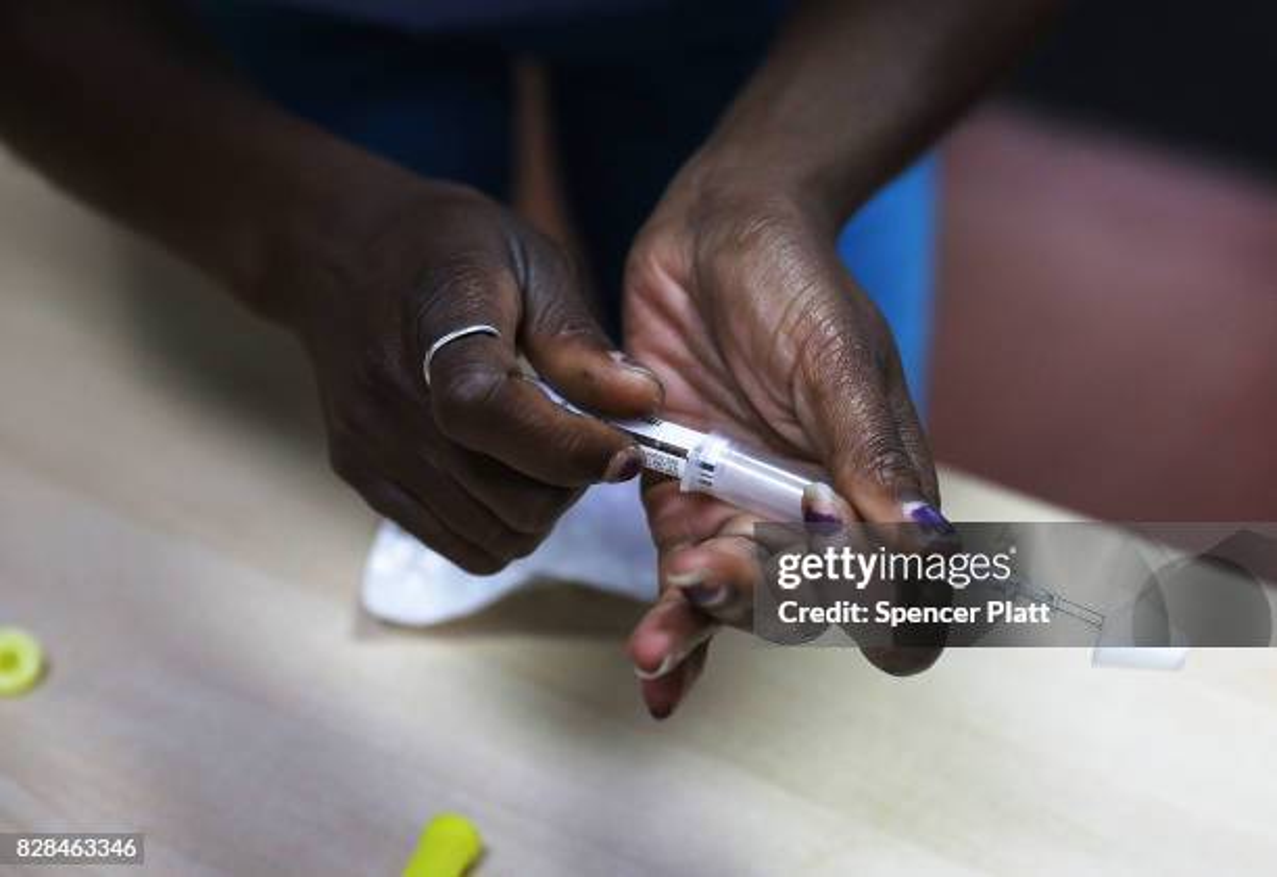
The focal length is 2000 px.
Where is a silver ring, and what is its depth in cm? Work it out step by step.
Position in the image: (455, 337)
Endpoints: (422, 364), (495, 326)
Apparent size = √((495 - 422)² + (364 - 326)²) = 82 px
Real size ≈ 1.9 cm
Distance = focal length · real size / apparent size = 2000 · 1.9 / 82 = 46.3 cm
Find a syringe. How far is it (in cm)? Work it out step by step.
Position in the image: (758, 485)
Endpoints: (537, 381), (1100, 623)
Apparent size = √((1100 - 537)² + (623 - 381)²) = 613 px
Real size ≈ 14.2 cm
Distance = focal length · real size / apparent size = 2000 · 14.2 / 613 = 46.3 cm
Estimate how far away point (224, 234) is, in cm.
56.3
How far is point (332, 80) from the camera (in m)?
0.696
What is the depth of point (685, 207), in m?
0.527
